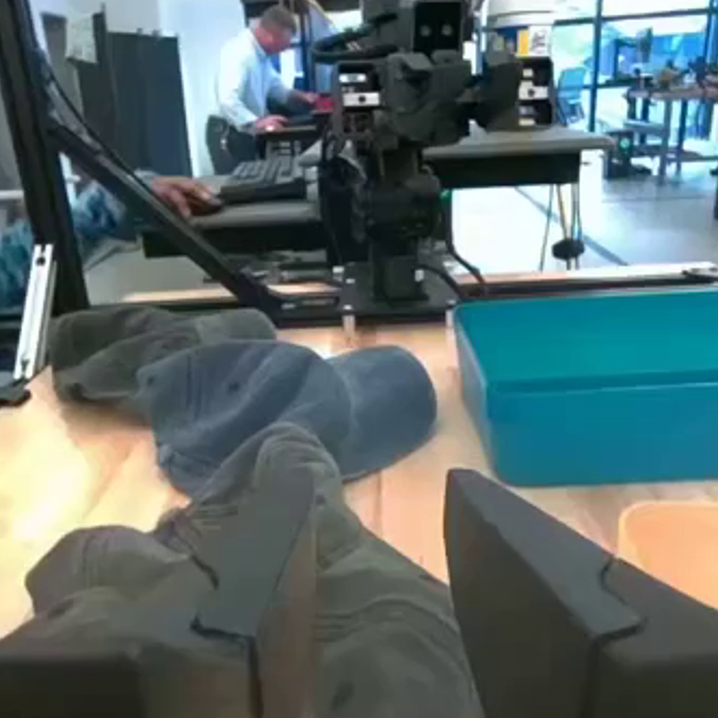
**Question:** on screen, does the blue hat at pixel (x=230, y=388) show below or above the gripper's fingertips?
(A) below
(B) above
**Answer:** B

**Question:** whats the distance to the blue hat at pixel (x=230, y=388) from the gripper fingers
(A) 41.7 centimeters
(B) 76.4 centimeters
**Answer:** A

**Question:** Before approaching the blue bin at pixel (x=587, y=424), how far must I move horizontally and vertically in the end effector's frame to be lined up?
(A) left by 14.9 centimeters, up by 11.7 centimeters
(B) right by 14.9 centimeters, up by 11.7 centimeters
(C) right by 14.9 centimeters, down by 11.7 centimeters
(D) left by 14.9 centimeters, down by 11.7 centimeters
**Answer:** C

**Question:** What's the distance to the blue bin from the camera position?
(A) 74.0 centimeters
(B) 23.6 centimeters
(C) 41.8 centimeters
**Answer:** C

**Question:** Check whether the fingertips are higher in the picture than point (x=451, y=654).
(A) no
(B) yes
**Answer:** B

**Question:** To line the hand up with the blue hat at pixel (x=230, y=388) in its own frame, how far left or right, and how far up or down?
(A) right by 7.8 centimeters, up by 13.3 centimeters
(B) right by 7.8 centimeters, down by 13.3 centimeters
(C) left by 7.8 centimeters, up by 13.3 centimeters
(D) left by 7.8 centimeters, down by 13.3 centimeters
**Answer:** D

